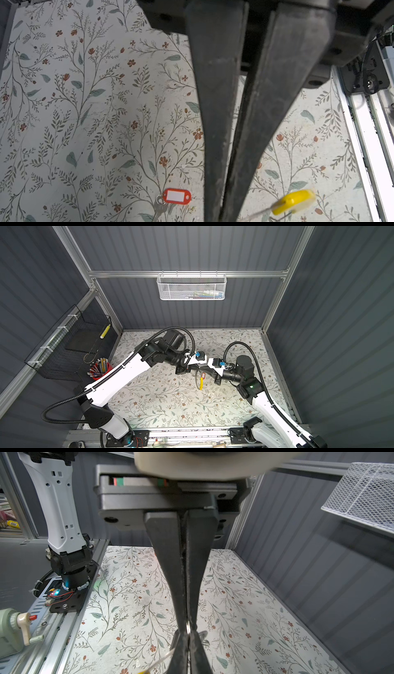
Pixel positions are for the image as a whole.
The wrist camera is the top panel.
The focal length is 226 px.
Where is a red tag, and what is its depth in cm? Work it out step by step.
Pixel: (177, 196)
Edges: (162, 194), (191, 198)
Size in the image = sqrt((191 - 162)^2 + (198 - 194)^2) = 29 px
Real size ≈ 5.0 cm
Distance from the camera = focal length * real size / size in the image = 226 * 5.0 / 29 = 39.0 cm
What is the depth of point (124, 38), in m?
0.49
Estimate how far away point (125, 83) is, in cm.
45.8
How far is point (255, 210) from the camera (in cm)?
35.4
